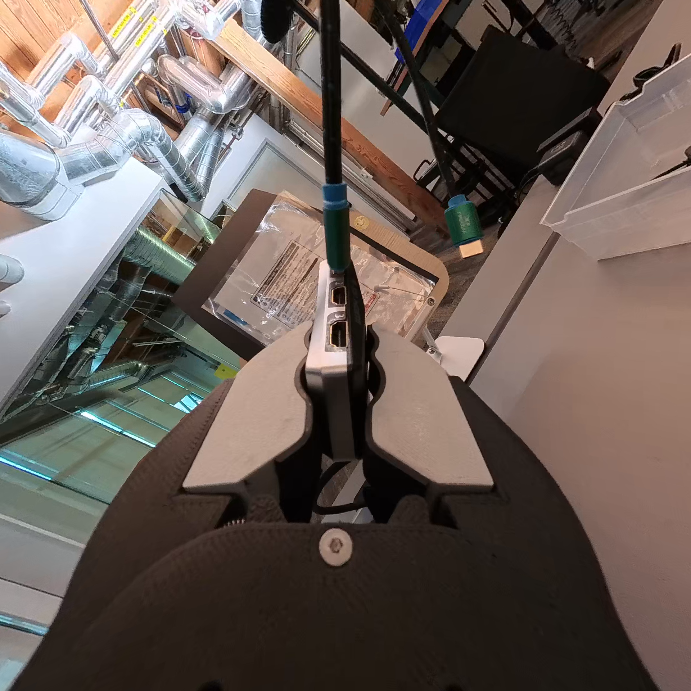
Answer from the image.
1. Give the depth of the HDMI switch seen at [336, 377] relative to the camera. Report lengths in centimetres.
8.3 centimetres from the camera.
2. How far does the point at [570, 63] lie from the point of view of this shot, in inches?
It's 35.4 inches away.
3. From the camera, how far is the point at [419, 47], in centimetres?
That's 179.3 centimetres.
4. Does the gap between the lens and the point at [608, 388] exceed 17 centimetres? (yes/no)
yes
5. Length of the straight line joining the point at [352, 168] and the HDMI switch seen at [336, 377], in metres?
It's about 5.139 metres.
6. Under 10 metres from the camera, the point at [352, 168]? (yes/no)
yes
